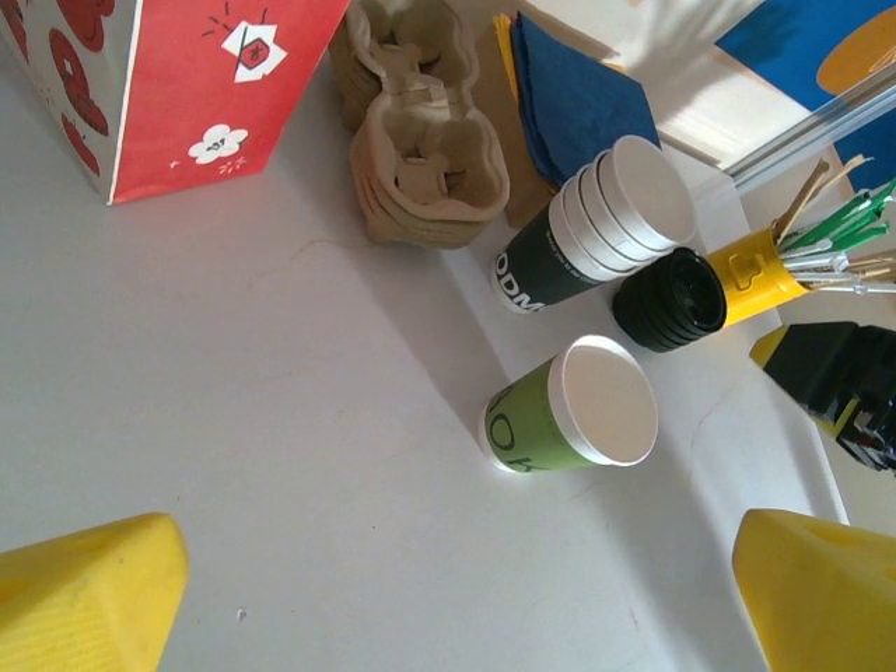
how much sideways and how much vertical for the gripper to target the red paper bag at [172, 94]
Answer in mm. The offset is 141 mm left and 62 mm up.
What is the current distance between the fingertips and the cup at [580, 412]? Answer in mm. Distance is 257 mm.
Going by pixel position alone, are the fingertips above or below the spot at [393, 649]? The fingertips appear above the spot at [393, 649] in the camera image.
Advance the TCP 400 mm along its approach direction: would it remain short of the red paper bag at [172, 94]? no
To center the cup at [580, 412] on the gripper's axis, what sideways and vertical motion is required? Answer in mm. Aligning the claw with the cup at [580, 412] in gripper coordinates takes 77 mm right and 117 mm down.
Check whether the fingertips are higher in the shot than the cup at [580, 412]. No.
